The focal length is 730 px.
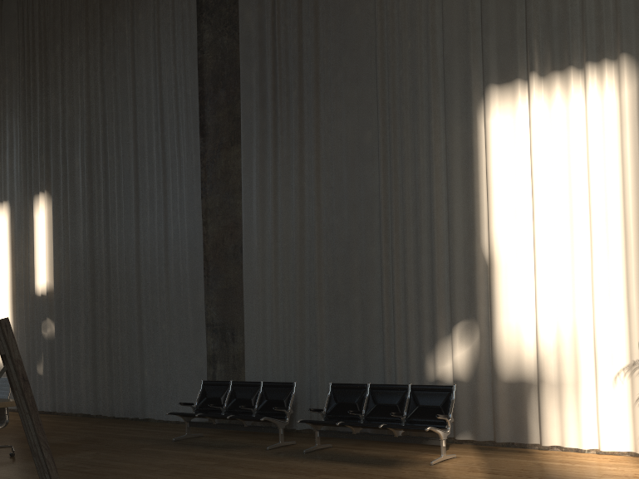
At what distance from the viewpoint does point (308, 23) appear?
11071mm

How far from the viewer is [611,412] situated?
307 inches

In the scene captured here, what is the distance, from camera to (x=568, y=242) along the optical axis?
8325mm

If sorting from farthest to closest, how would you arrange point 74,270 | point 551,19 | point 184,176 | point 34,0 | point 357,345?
1. point 34,0
2. point 74,270
3. point 184,176
4. point 357,345
5. point 551,19

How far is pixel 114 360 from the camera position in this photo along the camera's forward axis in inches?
518

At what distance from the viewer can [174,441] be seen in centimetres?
1019

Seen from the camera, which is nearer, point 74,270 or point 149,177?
point 149,177

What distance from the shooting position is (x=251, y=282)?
11307 millimetres

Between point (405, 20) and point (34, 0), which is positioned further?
point (34, 0)

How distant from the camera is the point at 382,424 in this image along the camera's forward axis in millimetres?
8025

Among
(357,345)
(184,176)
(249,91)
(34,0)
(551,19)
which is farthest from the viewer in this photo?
(34,0)

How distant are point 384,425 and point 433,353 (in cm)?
157

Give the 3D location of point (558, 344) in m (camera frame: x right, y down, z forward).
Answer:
(2.77, 1.21, 8.25)

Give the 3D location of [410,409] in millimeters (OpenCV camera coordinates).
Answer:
(1077, 2006, 8425)

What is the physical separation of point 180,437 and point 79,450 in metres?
1.38

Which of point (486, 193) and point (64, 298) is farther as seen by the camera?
point (64, 298)

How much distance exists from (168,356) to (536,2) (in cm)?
779

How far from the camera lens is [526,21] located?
8.97 meters

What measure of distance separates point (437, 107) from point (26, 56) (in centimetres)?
974

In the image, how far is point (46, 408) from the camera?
14411mm

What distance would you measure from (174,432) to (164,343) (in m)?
1.75

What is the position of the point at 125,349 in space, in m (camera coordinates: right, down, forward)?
(-3.46, 1.98, 13.09)

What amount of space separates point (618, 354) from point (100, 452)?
655cm
